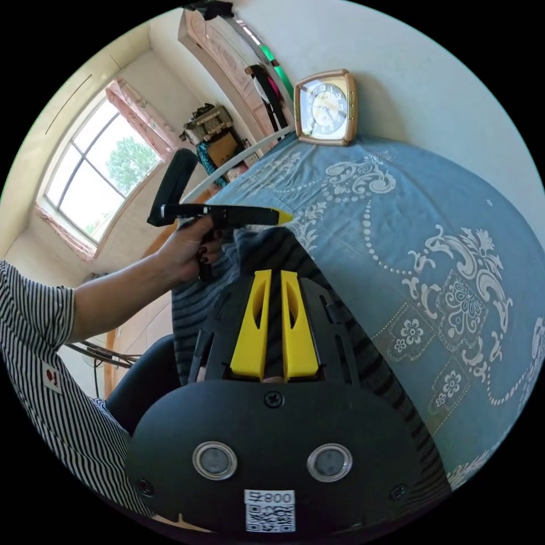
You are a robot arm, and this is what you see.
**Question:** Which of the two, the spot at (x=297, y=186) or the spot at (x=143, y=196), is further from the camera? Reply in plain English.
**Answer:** Probably the spot at (x=143, y=196).

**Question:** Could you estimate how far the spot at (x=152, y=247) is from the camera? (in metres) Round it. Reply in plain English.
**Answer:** 2.97 m.

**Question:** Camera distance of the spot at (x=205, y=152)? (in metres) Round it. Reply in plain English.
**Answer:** That's 1.85 m.

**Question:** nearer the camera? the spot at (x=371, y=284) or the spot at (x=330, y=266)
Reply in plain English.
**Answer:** The spot at (x=371, y=284) is closest.

